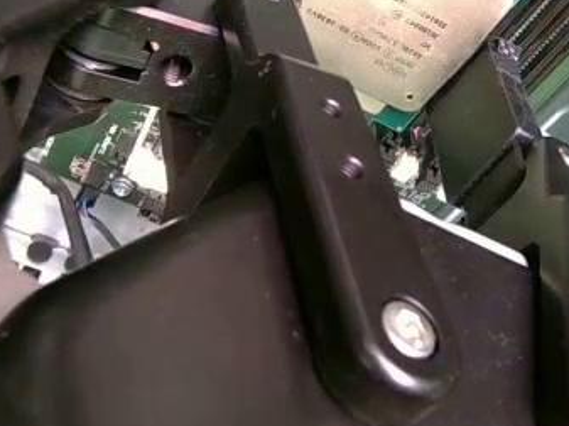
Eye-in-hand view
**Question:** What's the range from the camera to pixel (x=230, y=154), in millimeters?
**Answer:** 99

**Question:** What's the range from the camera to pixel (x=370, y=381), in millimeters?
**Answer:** 63

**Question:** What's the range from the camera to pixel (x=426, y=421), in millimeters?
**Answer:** 69

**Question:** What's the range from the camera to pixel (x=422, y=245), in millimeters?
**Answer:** 89

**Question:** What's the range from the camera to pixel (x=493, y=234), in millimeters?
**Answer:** 117

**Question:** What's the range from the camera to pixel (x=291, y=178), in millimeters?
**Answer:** 81

